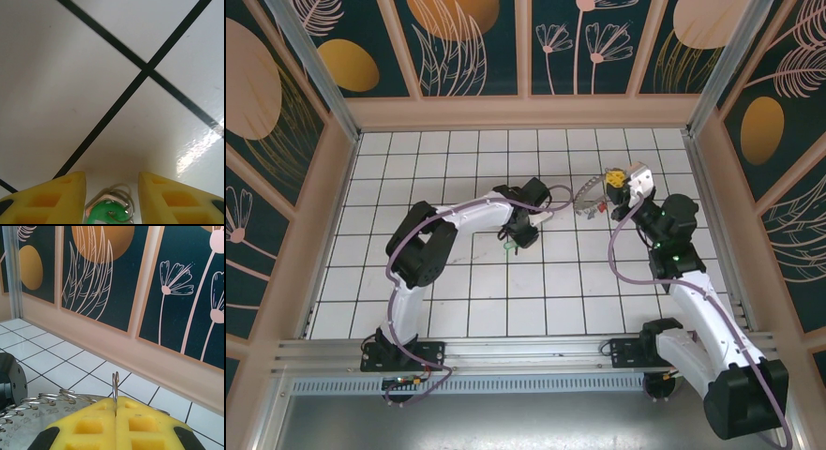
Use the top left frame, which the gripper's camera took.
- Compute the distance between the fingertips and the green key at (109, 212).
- 0.9in
